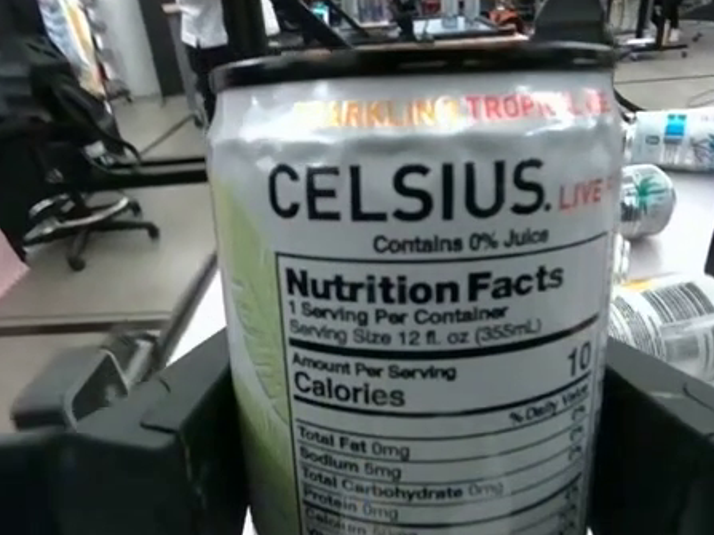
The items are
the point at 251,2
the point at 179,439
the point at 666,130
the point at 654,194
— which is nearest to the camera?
the point at 179,439

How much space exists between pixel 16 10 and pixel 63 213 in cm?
208.2

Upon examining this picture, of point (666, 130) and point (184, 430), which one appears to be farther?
point (666, 130)

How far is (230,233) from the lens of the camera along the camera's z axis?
0.216ft

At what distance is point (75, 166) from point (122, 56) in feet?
12.90

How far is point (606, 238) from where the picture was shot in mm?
64

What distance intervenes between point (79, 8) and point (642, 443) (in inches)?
135.10

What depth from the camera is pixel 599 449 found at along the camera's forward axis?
8.1 cm

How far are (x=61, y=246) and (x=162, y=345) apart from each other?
7.865 feet

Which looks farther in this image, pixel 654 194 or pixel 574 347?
pixel 654 194

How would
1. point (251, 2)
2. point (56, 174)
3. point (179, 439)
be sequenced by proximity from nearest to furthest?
point (179, 439) → point (251, 2) → point (56, 174)

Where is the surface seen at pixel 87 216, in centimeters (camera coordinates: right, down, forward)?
(-123.0, -23.3, 234.4)

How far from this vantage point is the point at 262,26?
0.57 metres

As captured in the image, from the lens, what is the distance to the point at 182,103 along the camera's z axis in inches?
166.46

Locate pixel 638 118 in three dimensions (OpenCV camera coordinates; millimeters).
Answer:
(290, -153, 529)

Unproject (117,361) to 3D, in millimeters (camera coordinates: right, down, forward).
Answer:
(-122, 48, 263)

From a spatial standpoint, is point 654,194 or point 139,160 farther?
point 139,160

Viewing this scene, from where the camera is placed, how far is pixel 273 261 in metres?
0.06

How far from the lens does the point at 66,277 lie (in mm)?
2107

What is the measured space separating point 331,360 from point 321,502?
0.065ft

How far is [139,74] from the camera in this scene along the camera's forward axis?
4.11 m

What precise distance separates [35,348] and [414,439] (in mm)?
1980

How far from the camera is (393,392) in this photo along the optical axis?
60 millimetres
